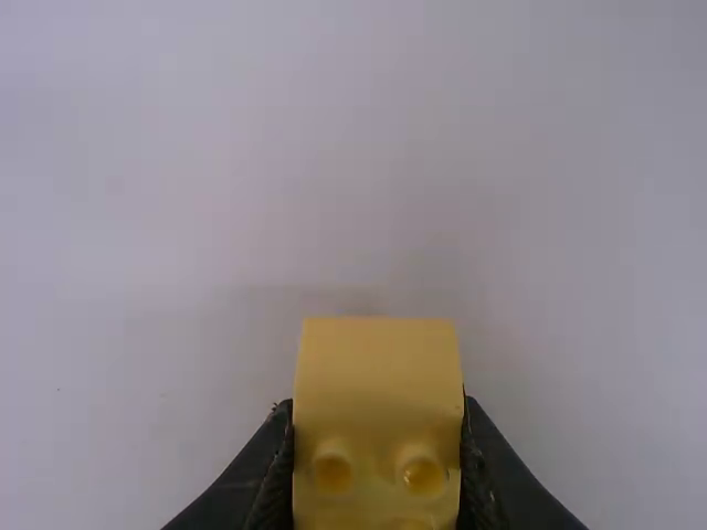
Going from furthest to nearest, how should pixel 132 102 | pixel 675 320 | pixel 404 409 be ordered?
pixel 132 102 → pixel 675 320 → pixel 404 409

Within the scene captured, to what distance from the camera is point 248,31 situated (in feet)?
0.412

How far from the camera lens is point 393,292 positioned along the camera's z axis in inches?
4.68

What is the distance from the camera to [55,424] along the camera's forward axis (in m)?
0.131

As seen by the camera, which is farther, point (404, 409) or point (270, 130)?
point (270, 130)

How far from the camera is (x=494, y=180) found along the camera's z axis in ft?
0.381

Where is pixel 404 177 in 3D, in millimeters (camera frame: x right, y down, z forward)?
(12, -25, 119)

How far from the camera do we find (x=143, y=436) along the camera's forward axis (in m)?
0.128

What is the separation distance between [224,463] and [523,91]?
134 mm

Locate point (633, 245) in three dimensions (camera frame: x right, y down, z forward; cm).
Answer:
(7.0, -0.6, 11.1)

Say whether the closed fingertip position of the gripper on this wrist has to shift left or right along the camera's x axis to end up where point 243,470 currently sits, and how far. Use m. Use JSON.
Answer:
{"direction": "left", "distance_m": 0.018}

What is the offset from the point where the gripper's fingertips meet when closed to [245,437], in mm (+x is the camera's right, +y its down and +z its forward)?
(-34, 14, 29)

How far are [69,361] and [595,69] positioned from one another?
174mm

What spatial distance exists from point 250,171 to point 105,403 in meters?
0.083

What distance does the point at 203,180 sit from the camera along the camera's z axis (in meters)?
0.127

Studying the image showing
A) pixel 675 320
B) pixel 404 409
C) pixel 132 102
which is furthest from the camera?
pixel 132 102

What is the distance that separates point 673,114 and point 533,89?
3.6 centimetres

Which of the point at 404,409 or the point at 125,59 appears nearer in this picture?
the point at 404,409

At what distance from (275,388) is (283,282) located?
30mm

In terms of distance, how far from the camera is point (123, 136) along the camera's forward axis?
5.13 inches

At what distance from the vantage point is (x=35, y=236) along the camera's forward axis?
133mm

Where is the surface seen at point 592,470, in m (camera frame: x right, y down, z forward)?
(0.060, 0.053, 0.111)

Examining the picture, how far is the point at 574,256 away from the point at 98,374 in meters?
0.142

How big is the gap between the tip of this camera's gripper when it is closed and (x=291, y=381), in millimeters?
34

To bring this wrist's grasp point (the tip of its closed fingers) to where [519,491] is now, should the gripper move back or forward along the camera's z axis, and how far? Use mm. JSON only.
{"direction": "back", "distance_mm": 36}

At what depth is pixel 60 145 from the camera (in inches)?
5.23
